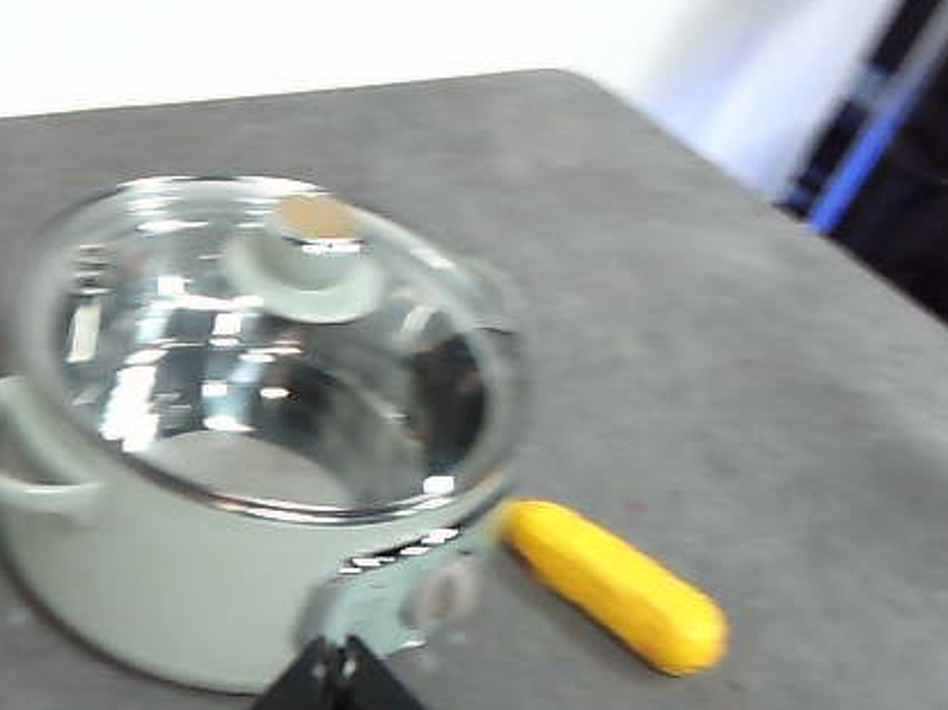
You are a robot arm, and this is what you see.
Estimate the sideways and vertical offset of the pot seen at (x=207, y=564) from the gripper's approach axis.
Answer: 2.0 inches to the left / 4.3 inches down
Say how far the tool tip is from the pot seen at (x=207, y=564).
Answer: 11.0 inches
